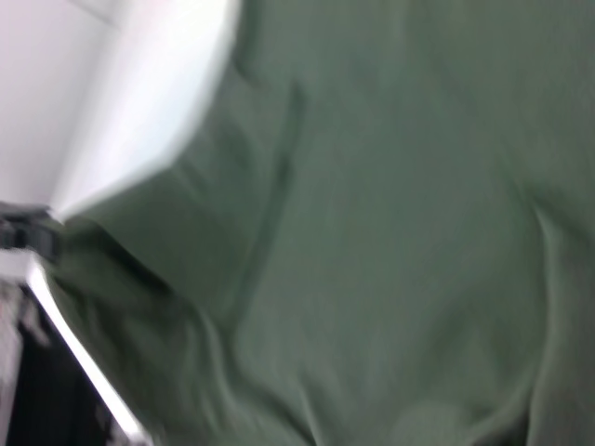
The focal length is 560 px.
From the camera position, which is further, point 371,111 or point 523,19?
point 371,111

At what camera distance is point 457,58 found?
326mm

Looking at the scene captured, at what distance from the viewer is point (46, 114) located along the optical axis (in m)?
0.828

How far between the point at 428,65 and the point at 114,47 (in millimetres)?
556

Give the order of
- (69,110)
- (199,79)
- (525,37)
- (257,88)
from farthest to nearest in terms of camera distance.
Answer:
(69,110) > (199,79) > (257,88) > (525,37)

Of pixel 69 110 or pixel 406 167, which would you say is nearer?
pixel 406 167

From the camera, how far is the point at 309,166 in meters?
0.393

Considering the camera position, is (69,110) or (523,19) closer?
(523,19)

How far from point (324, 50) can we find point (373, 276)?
186 millimetres

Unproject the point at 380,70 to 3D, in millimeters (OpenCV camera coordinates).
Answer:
(51, -101, 369)

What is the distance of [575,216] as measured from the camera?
0.253 metres

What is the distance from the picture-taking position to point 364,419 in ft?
0.993

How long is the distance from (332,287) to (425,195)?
8.0cm

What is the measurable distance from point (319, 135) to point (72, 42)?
58.3cm

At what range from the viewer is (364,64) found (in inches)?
15.04

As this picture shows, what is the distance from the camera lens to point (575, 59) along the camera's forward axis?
0.273m

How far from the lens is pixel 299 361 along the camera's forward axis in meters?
0.347

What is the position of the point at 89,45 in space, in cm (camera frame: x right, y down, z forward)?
(-31.3, -26.4, 83.4)

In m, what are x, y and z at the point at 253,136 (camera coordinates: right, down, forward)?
(-0.041, -0.072, 0.458)

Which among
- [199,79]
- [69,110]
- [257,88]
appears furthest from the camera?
[69,110]

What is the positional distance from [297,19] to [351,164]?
0.160 metres

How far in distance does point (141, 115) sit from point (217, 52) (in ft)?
0.493

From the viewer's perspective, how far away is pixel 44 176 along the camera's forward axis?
33.51 inches
